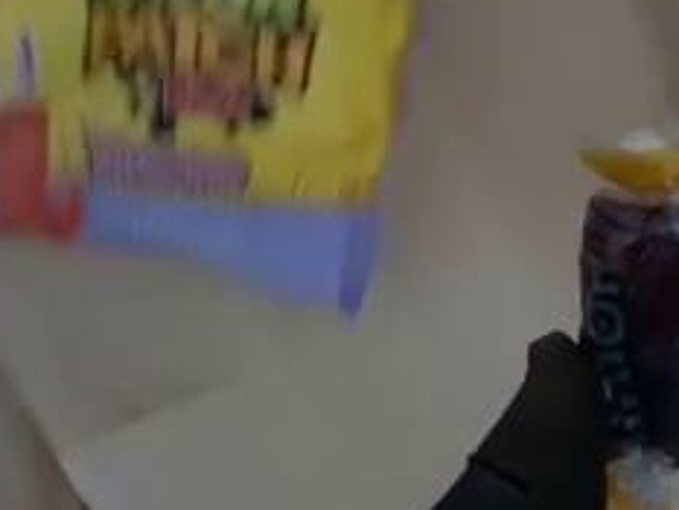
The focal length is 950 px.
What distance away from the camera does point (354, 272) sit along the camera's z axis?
0.533 feet

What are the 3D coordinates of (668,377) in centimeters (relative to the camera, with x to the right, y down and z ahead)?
(3.3, 1.2, 9.0)

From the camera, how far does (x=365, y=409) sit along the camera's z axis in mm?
183

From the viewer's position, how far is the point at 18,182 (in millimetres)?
165

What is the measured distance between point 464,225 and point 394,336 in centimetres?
2.5

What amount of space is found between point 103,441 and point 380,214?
0.07m

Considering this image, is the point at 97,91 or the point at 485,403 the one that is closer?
the point at 97,91

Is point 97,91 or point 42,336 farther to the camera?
point 42,336

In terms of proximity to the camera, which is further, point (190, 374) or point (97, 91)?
point (190, 374)

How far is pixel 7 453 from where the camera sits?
190 mm

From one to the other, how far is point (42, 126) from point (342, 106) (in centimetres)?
4.8

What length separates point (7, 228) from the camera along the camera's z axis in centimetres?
16.8

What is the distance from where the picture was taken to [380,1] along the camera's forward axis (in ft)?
0.49

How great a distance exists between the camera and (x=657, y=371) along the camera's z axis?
91 mm

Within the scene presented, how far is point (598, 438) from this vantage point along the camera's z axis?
7.6 cm

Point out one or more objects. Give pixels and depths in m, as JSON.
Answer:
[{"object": "small dark wrapped candy", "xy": [657, 301], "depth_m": 0.090}, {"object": "yellow packet", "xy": [190, 18], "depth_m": 0.154}]

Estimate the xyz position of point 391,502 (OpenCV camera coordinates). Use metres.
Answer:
(0.011, 0.048, 0.188)
